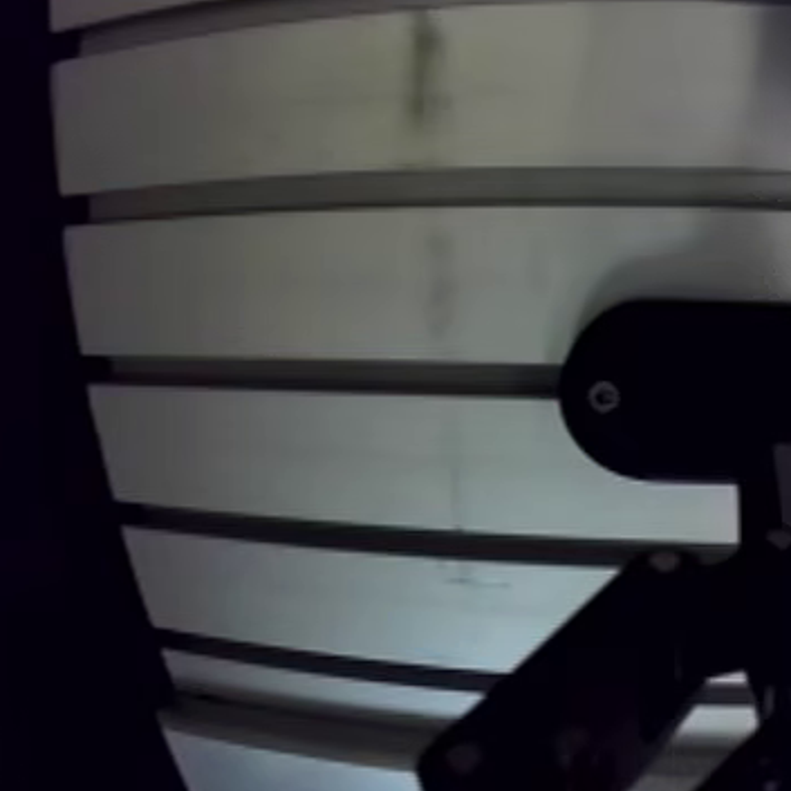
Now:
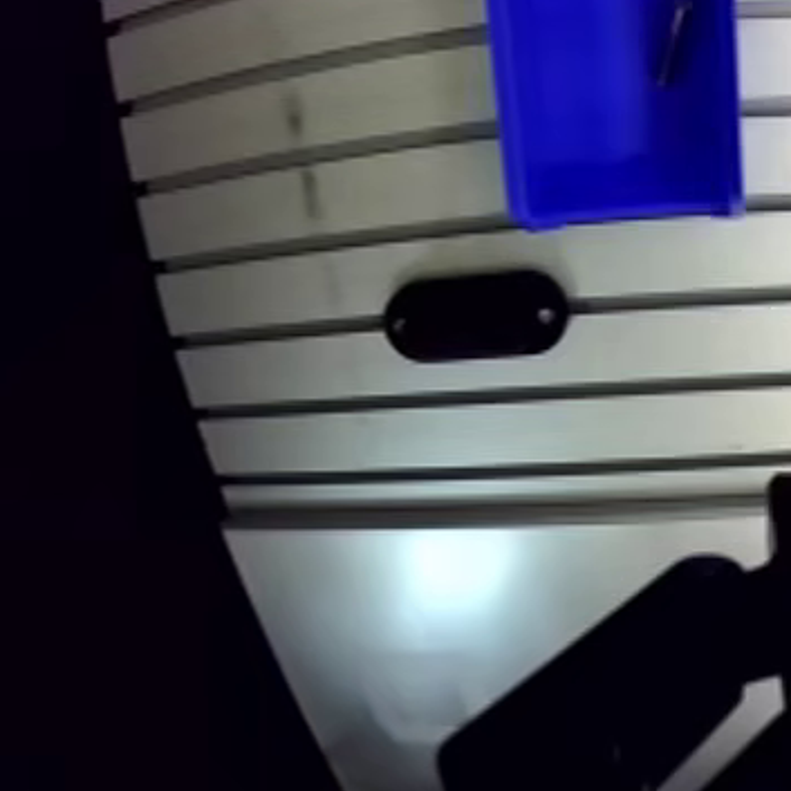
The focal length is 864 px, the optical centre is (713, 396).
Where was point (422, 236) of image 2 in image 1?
[669, 203]
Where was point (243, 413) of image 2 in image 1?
[213, 527]
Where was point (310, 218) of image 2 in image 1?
[415, 130]
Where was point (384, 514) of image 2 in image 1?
hidden
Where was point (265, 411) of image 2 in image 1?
[255, 530]
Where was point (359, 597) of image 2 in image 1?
out of view
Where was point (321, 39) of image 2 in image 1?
out of view
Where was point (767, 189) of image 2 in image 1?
out of view
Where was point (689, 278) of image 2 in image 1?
out of view
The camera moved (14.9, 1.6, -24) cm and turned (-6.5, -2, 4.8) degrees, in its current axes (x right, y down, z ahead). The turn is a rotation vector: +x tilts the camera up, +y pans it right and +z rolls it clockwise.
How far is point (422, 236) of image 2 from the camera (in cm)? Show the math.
In image 1: (669, 203)
Lens distortion: too large to triangulate
Estimated depth: about 44.3 cm
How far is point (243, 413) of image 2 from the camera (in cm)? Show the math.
In image 1: (213, 527)
Lens distortion: too large to triangulate
Estimated depth: about 48.8 cm
